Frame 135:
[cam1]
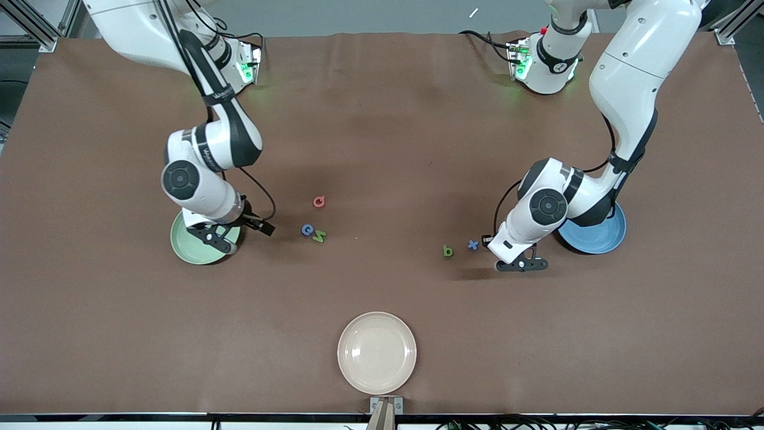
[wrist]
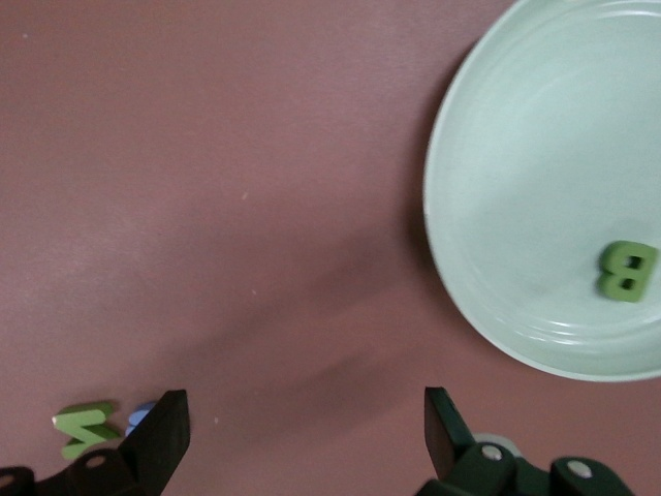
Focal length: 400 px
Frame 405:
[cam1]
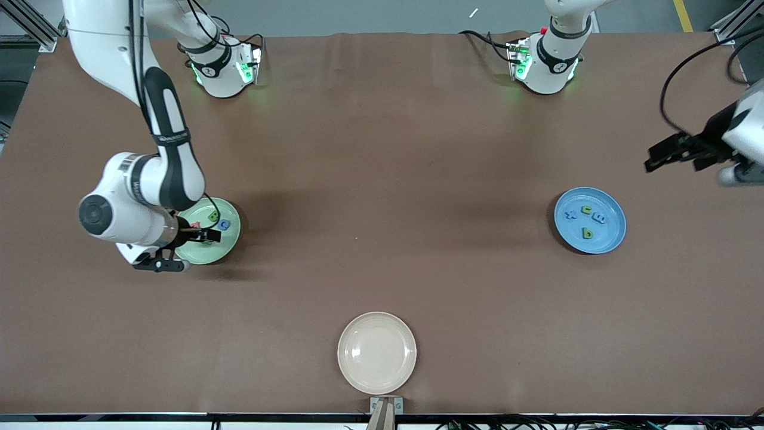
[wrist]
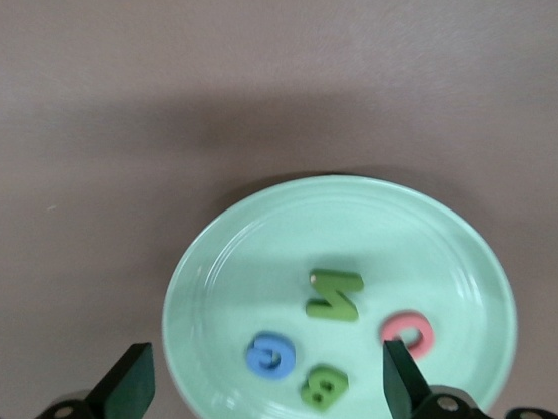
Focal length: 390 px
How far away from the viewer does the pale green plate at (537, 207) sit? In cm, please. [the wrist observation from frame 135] 20.7 cm
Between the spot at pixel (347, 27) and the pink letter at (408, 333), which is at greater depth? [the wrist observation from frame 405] The pink letter at (408, 333)
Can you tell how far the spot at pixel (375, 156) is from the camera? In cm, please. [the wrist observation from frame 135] 20.4 cm
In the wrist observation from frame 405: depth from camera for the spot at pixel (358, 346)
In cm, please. 24.6 cm
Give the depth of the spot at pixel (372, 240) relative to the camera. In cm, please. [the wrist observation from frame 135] 21.3 cm
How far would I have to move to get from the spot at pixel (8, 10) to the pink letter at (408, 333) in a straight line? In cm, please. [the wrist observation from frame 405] 28.9 cm
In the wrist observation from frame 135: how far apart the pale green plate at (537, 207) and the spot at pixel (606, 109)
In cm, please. 5.7 cm
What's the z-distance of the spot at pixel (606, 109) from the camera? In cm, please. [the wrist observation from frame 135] 19.6 cm
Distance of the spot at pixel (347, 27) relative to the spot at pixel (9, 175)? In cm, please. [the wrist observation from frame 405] 21.3 cm
